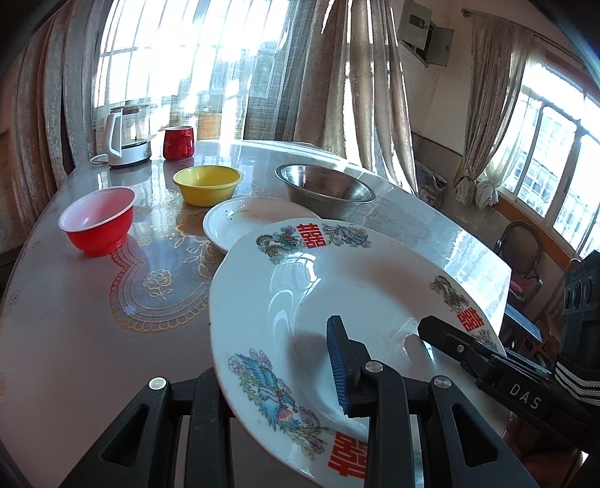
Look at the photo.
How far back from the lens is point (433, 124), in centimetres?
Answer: 183.5
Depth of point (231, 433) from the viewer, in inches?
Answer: 4.7
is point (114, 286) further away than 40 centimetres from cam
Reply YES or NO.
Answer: NO
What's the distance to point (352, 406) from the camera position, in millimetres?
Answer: 65
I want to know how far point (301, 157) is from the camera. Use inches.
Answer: 27.9
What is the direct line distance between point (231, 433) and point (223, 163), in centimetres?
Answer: 57.4
